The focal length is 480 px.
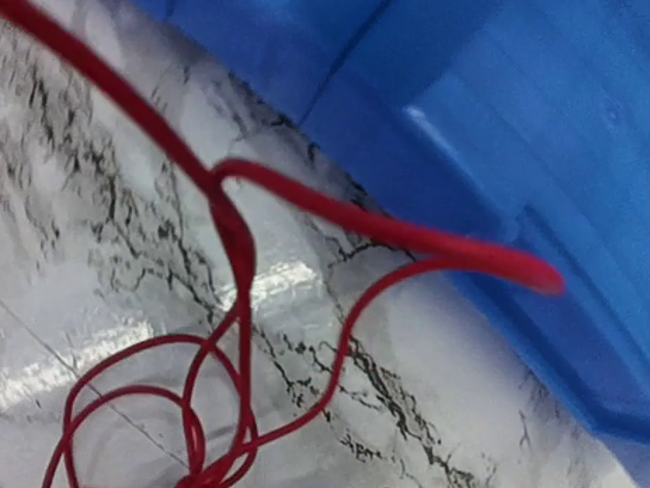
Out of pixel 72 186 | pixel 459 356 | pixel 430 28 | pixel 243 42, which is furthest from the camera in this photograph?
pixel 459 356

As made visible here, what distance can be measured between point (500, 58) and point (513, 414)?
0.115 meters

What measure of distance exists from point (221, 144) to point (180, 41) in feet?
0.111

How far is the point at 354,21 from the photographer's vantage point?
0.069 metres

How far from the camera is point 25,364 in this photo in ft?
0.326

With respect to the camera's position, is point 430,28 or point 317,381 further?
point 317,381

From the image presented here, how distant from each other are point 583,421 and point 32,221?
0.152 metres

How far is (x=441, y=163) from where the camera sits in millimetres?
78

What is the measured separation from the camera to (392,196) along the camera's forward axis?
0.099 metres

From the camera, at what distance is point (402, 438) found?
4.85 inches

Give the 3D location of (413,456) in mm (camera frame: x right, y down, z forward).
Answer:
(25, 58, 123)

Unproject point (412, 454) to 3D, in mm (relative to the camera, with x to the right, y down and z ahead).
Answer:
(25, 57, 123)

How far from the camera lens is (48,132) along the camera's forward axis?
0.110 meters

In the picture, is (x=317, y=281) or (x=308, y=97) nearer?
(x=308, y=97)

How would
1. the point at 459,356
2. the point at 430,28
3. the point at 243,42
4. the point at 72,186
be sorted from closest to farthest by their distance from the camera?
the point at 430,28, the point at 243,42, the point at 72,186, the point at 459,356

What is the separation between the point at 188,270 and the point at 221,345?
0.020 metres

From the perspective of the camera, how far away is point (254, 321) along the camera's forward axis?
117mm

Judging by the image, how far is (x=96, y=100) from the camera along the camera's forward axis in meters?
0.115

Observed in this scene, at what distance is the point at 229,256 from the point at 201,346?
0.023 meters

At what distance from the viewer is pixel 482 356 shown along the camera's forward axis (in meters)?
0.134

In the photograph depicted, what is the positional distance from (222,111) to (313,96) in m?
0.044

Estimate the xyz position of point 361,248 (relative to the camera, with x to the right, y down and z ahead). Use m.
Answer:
(0.010, 0.001, 0.128)

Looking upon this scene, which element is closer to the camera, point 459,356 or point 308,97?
point 308,97
